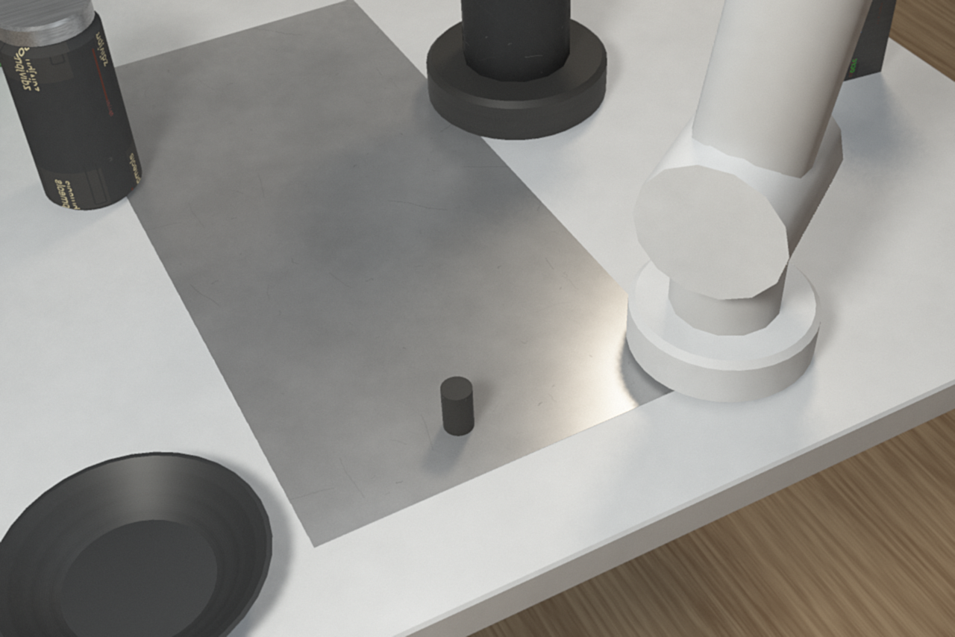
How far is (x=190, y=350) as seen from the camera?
2.615ft

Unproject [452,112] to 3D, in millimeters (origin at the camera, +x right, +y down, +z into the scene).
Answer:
(-19, -156, 950)

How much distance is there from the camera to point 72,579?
66.9 centimetres

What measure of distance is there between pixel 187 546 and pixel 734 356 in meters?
0.325

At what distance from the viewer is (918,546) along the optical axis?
56.91 inches

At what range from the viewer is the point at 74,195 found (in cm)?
88.8

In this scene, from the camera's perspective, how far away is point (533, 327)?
2.626ft

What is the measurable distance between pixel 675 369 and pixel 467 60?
33.7 cm

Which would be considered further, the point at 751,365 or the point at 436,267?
the point at 436,267

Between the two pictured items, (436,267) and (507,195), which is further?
(507,195)

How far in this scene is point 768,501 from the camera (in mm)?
1499

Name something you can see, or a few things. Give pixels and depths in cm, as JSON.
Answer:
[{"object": "jar", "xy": [69, 101], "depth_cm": 83.6}, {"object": "cap", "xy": [457, 406], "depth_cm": 71.8}]

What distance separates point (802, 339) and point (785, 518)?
79.6cm

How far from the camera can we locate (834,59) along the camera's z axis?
1.995ft

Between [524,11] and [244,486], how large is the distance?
1.349 feet

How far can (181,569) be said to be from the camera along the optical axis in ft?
2.202

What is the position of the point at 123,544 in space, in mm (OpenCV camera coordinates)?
(-192, 123, 684)
